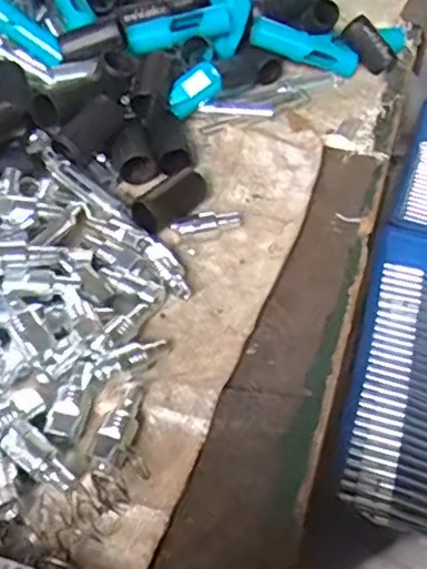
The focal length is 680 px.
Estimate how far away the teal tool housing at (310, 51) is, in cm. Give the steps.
Endpoints: (250, 29), (358, 63)
Actual span ≈ 12.6 cm
Apparent span = √((358 − 250)² + (63 − 29)²) = 113 px
Depth = focal length × actual span ÷ apparent span = 680 × 12.6 ÷ 113 = 75.8 cm
